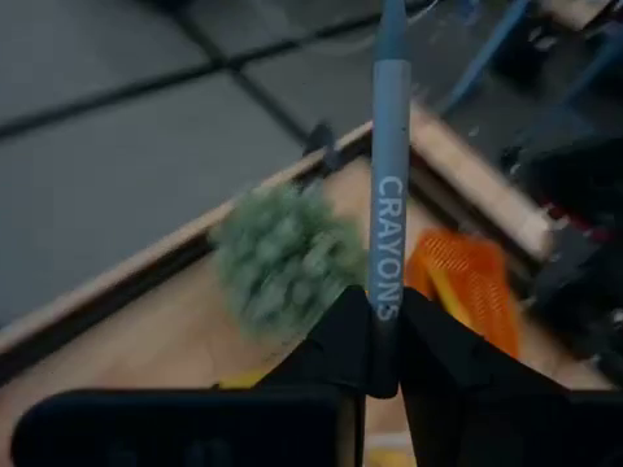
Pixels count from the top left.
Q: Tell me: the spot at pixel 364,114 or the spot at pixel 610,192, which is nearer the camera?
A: spot at pixel 610,192
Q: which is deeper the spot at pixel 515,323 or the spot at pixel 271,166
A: spot at pixel 271,166
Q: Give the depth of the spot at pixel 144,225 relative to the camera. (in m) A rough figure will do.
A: 1.4
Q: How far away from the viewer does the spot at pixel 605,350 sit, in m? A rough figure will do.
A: 0.5
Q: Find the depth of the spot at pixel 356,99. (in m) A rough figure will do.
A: 2.1
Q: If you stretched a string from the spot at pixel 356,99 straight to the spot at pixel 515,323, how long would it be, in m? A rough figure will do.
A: 1.8
